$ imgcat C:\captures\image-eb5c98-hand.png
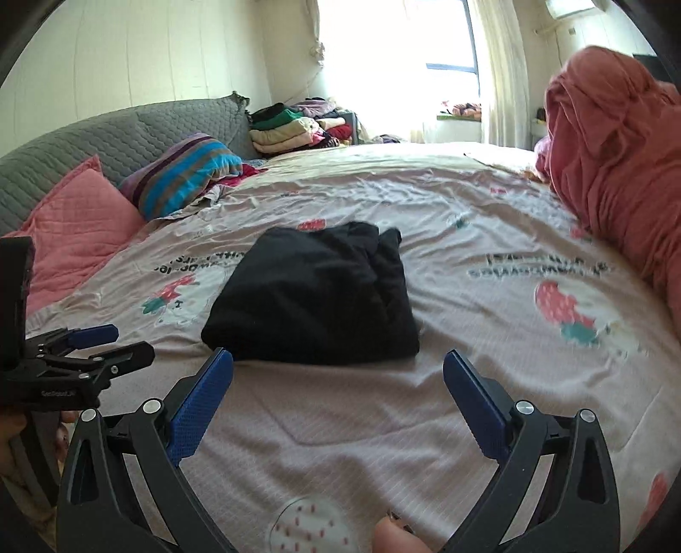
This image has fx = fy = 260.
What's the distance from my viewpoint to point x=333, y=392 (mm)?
Approximately 196 millimetres
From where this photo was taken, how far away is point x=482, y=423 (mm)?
Approximately 69 millimetres
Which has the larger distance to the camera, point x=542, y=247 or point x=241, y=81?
Point x=241, y=81
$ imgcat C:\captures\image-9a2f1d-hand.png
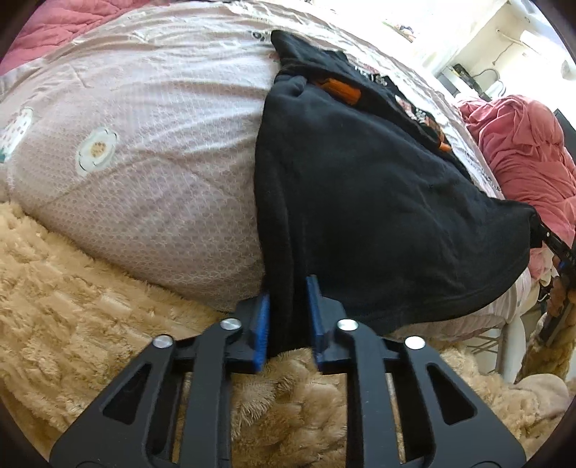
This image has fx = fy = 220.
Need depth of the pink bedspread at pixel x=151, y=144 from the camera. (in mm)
Approximately 111 millimetres
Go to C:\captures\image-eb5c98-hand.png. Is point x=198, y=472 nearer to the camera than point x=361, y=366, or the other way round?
Point x=198, y=472
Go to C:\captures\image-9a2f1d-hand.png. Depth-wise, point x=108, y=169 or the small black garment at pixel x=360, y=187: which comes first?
Point x=108, y=169
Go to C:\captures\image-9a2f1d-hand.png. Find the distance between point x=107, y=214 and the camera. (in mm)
Approximately 95 millimetres
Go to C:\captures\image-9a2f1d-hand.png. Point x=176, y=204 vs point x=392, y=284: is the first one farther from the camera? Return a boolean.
False
